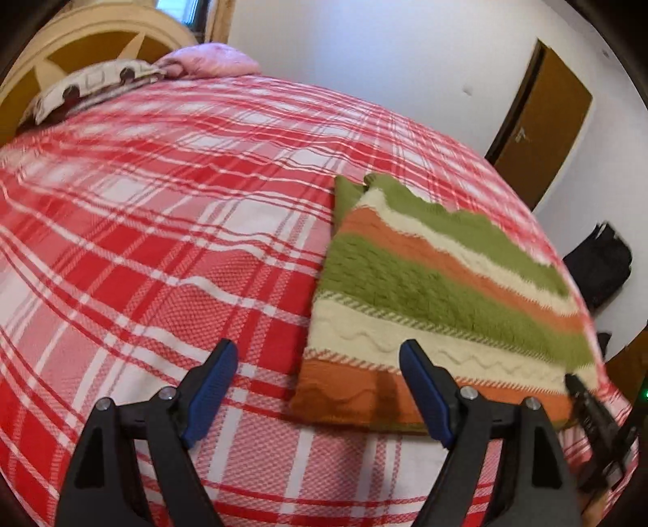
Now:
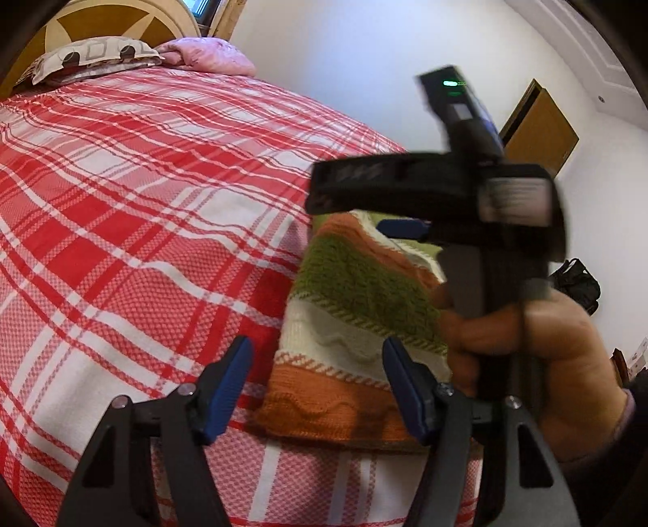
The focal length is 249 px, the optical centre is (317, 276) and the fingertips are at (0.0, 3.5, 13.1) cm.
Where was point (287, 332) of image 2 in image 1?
[314, 330]
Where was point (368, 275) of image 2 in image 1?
[389, 268]
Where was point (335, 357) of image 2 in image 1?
[358, 349]
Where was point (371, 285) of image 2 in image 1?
[392, 277]
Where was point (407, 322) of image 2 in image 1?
[429, 310]
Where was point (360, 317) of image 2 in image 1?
[382, 309]
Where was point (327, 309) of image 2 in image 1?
[350, 305]
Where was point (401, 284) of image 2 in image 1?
[422, 274]
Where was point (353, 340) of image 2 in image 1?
[376, 331]
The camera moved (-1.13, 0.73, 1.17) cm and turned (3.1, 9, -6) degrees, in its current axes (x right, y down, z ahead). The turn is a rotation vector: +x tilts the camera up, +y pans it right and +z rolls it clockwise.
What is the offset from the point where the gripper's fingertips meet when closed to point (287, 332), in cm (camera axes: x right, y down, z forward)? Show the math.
Same point in image 1: (314, 330)
Lens distortion: small
Without the rotation = (314, 330) rotated by (-3.1, -9, 6) degrees = (268, 343)
Parallax in x = 268 - 287 = -19 px
Pixels from centre = 268 - 317 = -49 px
Depth = (focal length × move right - pixels from centre × move ahead) / parallax = (249 × (-1.13) - (-49) × 1.17) / (-19) = (-281.37 - (-57.33)) / (-19) = -224.04 / (-19) = 11.8 cm
Right of the camera = (x - centre x) × depth / focal length = (287 - 317) × 11.8 / 249 = -1.4 cm
Down from the camera = (y - centre y) × depth / focal length = (332 - 276) × 11.8 / 249 = 2.7 cm
Offset = (right, down, depth) - fingertips = (-1.4, 2.7, 11.8) - (0.0, 3.5, 13.1) = (-1.4, -0.8, -1.3) cm
Would closing now pinch that exact spot? maybe
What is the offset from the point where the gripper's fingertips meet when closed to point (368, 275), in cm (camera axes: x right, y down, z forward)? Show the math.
Same point in image 1: (389, 268)
Lens distortion: small
Without the rotation = (389, 268) rotated by (-3.1, -9, 6) degrees = (348, 287)
Parallax in x = 348 - 368 = -20 px
Pixels from centre = 348 - 317 = 31 px
Depth = (focal length × move right - pixels from centre × move ahead) / parallax = (249 × (-1.13) - 31 × 1.17) / (-20) = (-281.37 - 36.27) / (-20) = -317.64 / (-20) = 15.9 cm
Right of the camera = (x - centre x) × depth / focal length = (368 - 317) × 15.9 / 249 = 3.3 cm
Down from the camera = (y - centre y) × depth / focal length = (275 - 276) × 15.9 / 249 = -0.1 cm
Offset = (right, down, depth) - fingertips = (3.3, -0.1, 15.9) - (0.0, 3.5, 13.1) = (3.3, -3.6, 2.8) cm
Would closing now pinch that exact spot? no
